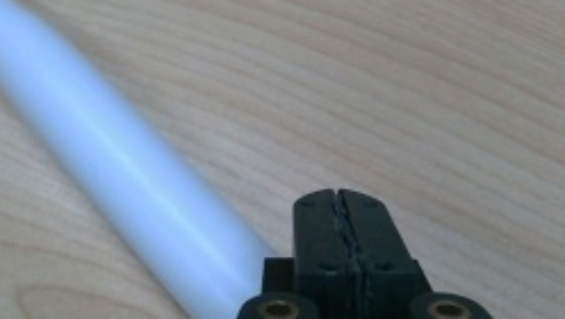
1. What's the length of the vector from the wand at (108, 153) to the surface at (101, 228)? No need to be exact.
0.02 meters
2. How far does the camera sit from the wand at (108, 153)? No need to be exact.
0.13 meters
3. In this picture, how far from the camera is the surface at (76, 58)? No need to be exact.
0.15 meters
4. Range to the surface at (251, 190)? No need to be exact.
0.14 meters
